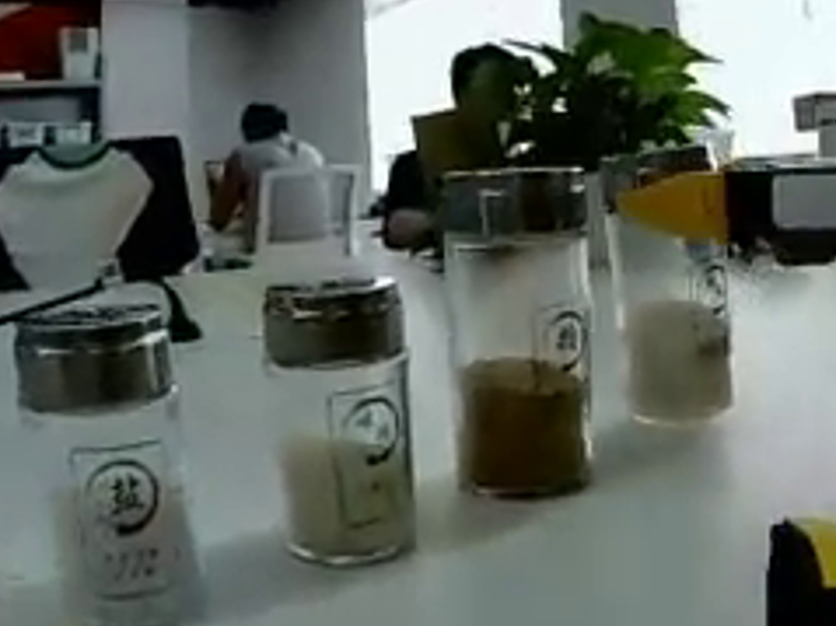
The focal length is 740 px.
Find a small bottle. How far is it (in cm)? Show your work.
Location: (334, 337)
Endpoints: (280, 429), (406, 415)
Apparent span = √((406 − 280)² + (429 − 415)²) = 127 px
Actual span ≈ 3.8 cm
Depth = focal length × actual span ÷ apparent span = 740 × 3.8 ÷ 127 = 22.1 cm
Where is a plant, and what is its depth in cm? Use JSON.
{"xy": [606, 96], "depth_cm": 96.6}
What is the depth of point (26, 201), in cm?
120.5
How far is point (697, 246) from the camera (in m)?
0.29
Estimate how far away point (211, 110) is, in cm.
537.7
